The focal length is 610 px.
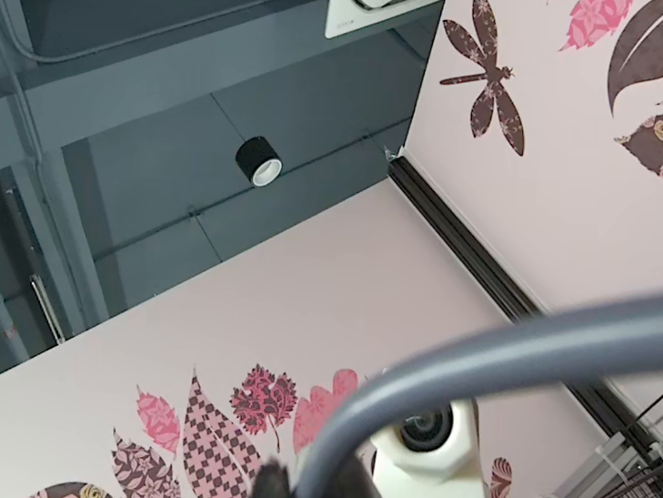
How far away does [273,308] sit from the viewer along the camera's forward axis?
0.951 m

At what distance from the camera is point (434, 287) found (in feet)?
3.255

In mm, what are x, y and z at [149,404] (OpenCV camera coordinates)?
(-248, 189, 857)

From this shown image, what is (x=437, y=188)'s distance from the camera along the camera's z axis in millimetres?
1046

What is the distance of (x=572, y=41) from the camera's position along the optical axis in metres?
0.697

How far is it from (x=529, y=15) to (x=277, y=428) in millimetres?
593

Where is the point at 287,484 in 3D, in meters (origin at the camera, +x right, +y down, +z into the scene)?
(-0.006, 0.030, 0.092)

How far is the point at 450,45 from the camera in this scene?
87.1 cm

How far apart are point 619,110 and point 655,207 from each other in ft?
0.359

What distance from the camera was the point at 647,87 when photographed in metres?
0.646

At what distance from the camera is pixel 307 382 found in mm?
888

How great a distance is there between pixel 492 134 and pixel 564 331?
2.823 ft

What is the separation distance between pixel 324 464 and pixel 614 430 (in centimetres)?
88.2

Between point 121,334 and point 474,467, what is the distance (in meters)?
0.773

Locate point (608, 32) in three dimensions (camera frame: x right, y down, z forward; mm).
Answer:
(304, -224, 654)

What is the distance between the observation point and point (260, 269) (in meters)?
0.990

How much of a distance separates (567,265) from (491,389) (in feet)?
2.784

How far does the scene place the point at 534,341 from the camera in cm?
6.0
